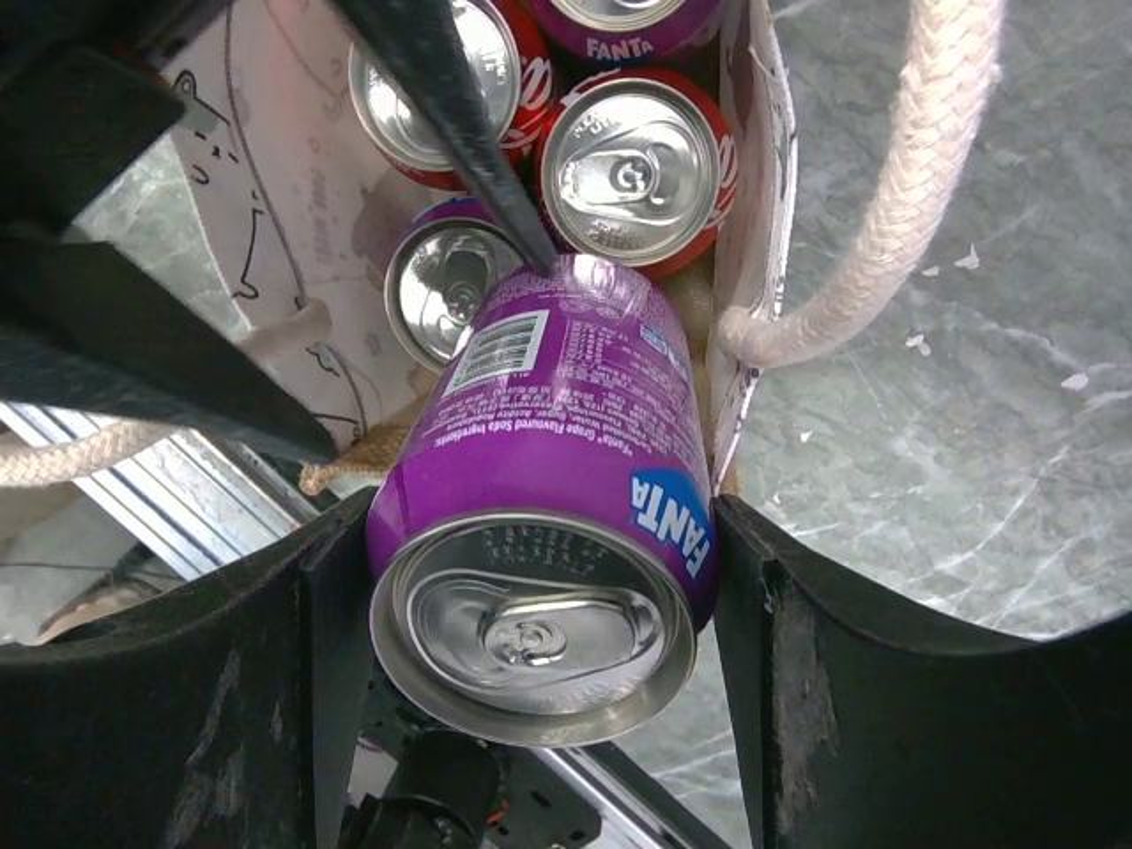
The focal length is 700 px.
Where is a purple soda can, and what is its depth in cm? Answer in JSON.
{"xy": [614, 34], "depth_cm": 19.9}
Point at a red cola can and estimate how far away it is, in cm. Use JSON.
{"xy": [639, 163], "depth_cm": 20.6}
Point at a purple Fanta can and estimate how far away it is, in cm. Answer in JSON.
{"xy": [540, 538], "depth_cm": 10.5}
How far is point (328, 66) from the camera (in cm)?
25.2
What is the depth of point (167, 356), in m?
0.139
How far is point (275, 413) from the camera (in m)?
0.159
